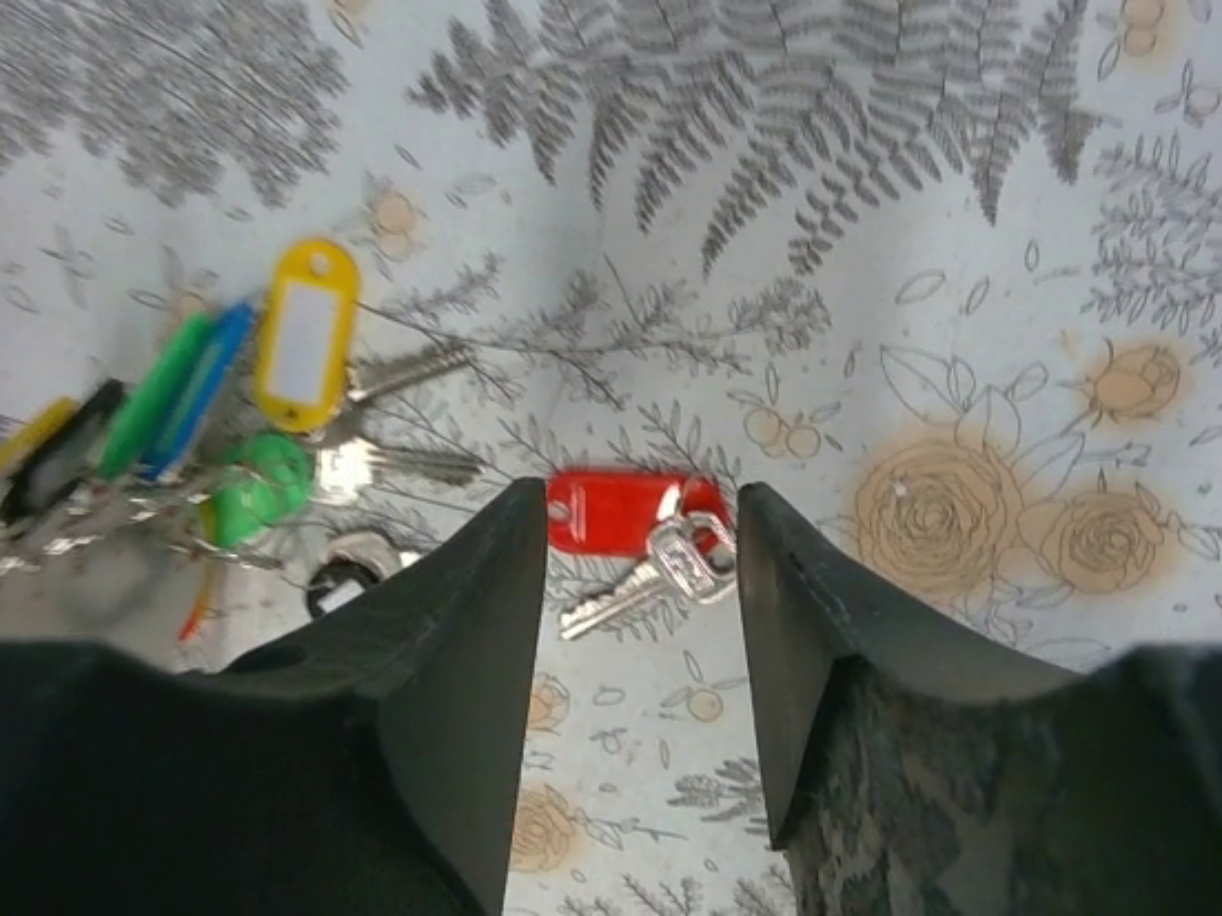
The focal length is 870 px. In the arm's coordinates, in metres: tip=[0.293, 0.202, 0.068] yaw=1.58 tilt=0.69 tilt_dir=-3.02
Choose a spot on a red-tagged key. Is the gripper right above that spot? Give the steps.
Red-tagged key: pixel (604, 511)
Going straight down, the gripper lands at: (669, 418)
Error right in the picture ≈ -0.016 m
Error up in the picture ≈ -0.024 m
Picture right, in the arm's axes = (cos(yaw), sin(yaw)) = (cos(1.58), sin(1.58)) = (-0.009, 1.000)
Picture up, in the arm's axes = (-sin(yaw), cos(yaw)) = (-1.000, -0.009)
Move = error right × picture right + error up × picture up = -0.016 × (-0.009, 1.000) + (-0.024) × (-1.000, -0.009) = (0.024, -0.016) m
New position = tip + move = (0.293, 0.202) + (0.024, -0.016) = (0.317, 0.186) m
Distance to move = √(0.024² + (-0.016)²) = 0.029 m
Lined up (within 0.02 m)? 0.029 ≥ 0.02, so no
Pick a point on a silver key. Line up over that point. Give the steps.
Silver key: pixel (644, 582)
Going straight down, the gripper lands at: (669, 418)
Error right in the picture ≈ -0.006 m
Error up in the picture ≈ -0.044 m
Picture right, in the arm's axes = (cos(yaw), sin(yaw)) = (cos(1.58), sin(1.58)) = (-0.009, 1.000)
Picture up, in the arm's axes = (-sin(yaw), cos(yaw)) = (-1.000, -0.009)
Move = error right × picture right + error up × picture up = -0.006 × (-0.009, 1.000) + (-0.044) × (-1.000, -0.009) = (0.044, -0.006) m
New position = tip + move = (0.293, 0.202) + (0.044, -0.006) = (0.337, 0.196) m
Distance to move = √(0.044² + (-0.006)²) = 0.044 m
Already lined up (within 0.02 m)? 0.044 ≥ 0.02, so no
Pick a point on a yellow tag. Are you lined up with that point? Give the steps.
Yellow tag: pixel (313, 296)
Going straight down, the gripper lands at: (669, 418)
Error right in the picture ≈ -0.090 m
Error up in the picture ≈ 0.030 m
Picture right, in the arm's axes = (cos(yaw), sin(yaw)) = (cos(1.58), sin(1.58)) = (-0.009, 1.000)
Picture up, in the arm's axes = (-sin(yaw), cos(yaw)) = (-1.000, -0.009)
Move = error right × picture right + error up × picture up = -0.090 × (-0.009, 1.000) + 0.030 × (-1.000, -0.009) = (-0.029, -0.090) m
New position = tip + move = (0.293, 0.202) + (-0.029, -0.090) = (0.264, 0.112) m
Distance to move = √((-0.029)² + (-0.090)²) = 0.095 m
Lined up (within 0.02 m)? 0.095 ≥ 0.02, so no
